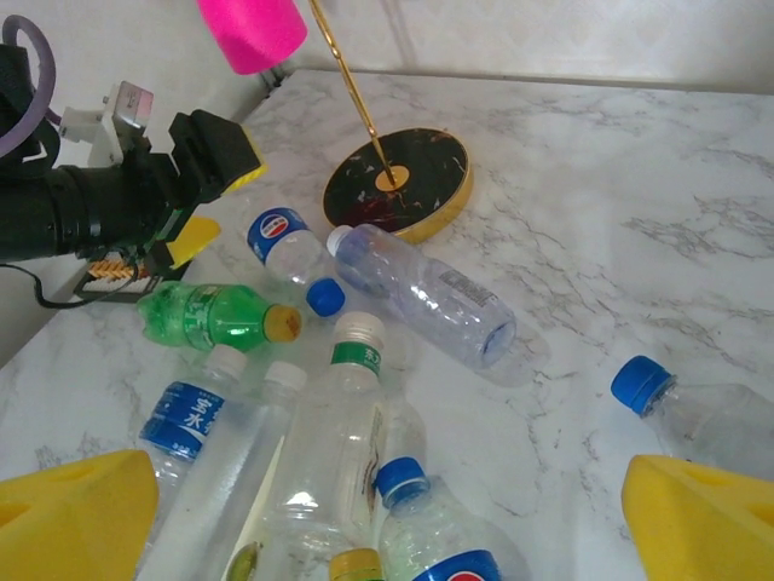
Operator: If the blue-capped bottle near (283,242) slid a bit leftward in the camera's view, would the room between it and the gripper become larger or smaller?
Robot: larger
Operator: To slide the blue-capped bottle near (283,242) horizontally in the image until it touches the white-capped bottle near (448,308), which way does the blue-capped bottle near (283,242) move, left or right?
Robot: right
